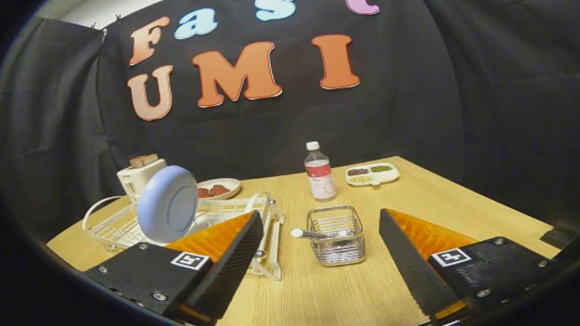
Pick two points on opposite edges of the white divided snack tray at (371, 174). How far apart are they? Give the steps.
True size ≈ 16.1 cm
Edges: (345, 179), (398, 171)
Apparent size = √((398 - 345)² + (179 - 171)²) = 54 px
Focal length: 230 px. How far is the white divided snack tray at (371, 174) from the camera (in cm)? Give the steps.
Depth = focal length · true size / apparent size = 230 · 16.1 / 54 = 68.6 cm
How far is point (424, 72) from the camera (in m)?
0.85
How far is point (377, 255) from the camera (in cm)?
30.2
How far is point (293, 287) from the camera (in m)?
0.26
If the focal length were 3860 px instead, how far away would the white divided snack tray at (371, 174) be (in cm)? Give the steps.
Depth = focal length · true size / apparent size = 3860 · 16.1 / 54 = 1150.9 cm
